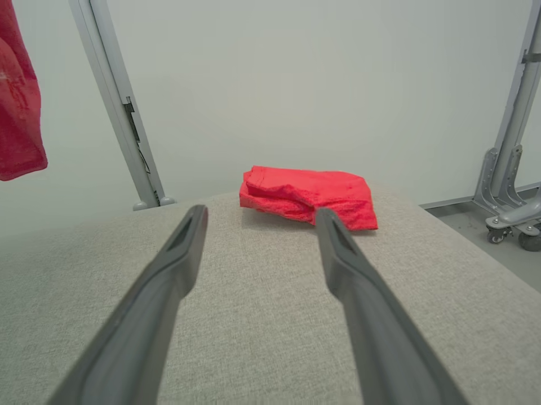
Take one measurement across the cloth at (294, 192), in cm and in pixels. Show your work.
Real size: about 15.2 cm
Edge pixels: (241, 184), (372, 205)
Apparent size = sqrt((372 - 241)^2 + (205 - 184)^2) = 133 px
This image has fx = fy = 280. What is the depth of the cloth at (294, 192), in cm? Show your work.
Depth = focal length * real size / apparent size = 280 * 15.2 / 133 = 32.0 cm
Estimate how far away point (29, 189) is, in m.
0.64
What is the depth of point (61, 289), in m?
0.28
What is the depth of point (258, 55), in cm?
59.7
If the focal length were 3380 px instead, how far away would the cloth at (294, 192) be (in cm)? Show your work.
Depth = focal length * real size / apparent size = 3380 * 15.2 / 133 = 386.3 cm
